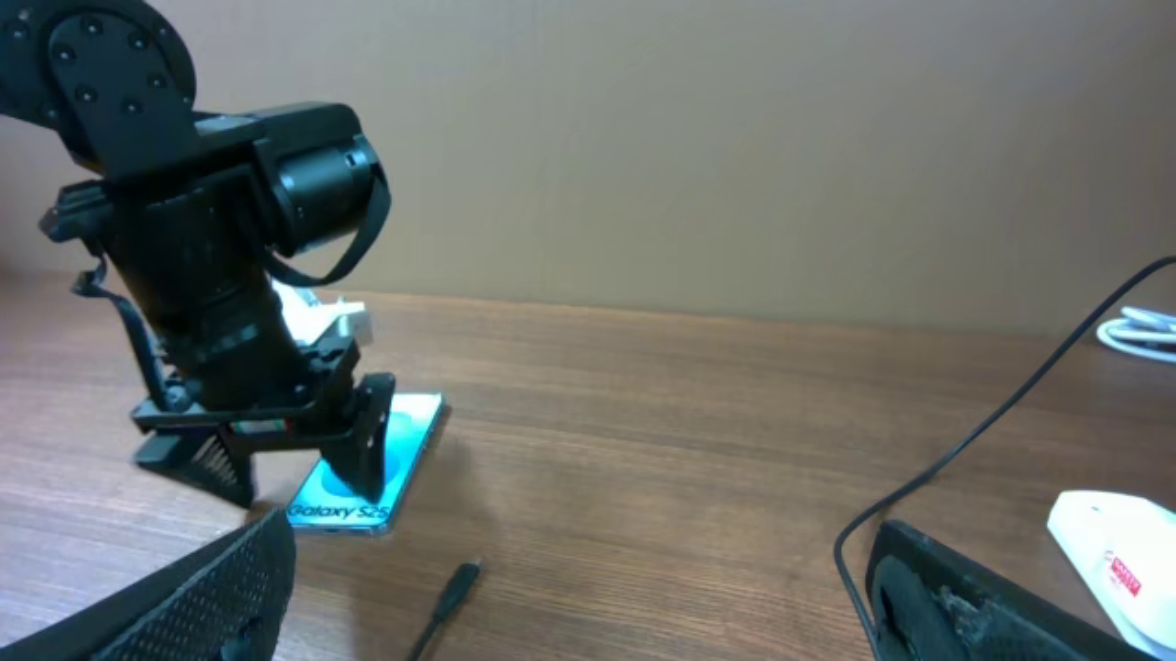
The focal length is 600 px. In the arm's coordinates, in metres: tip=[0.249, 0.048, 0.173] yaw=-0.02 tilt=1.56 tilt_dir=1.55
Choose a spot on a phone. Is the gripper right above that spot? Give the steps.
Phone: pixel (327, 511)
Going straight down, the gripper lands: below the picture
Gap right in the picture ≈ -0.161 m
Gap up in the picture ≈ 0.205 m
Picture right, in the arm's axes = (cos(yaw), sin(yaw)) = (cos(-0.02), sin(-0.02)) = (1.000, -0.020)
Picture up, in the arm's axes = (-sin(yaw), cos(yaw)) = (0.020, 1.000)
Move = gap right × picture right + gap up × picture up = -0.161 × (1.000, -0.020) + 0.205 × (0.020, 1.000) = (-0.157, 0.208) m
New position = tip + move = (0.249, 0.048) + (-0.157, 0.208) = (0.092, 0.256) m
Distance to move = √((-0.157)² + 0.208²) = 0.261 m
Lined up (within 0.02 m)? 0.261 ≥ 0.02, so no
